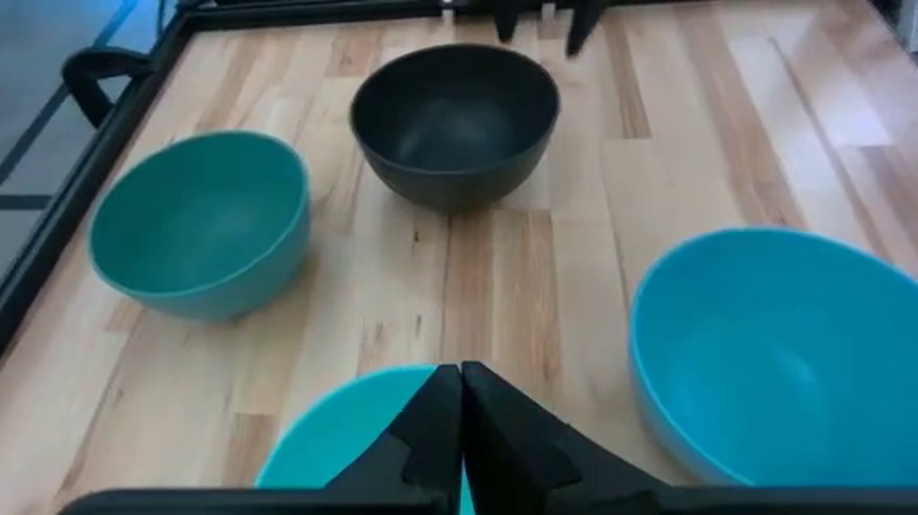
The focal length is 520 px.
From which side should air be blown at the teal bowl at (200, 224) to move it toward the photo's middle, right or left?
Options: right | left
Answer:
left
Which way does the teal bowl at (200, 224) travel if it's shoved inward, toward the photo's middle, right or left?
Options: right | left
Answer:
right
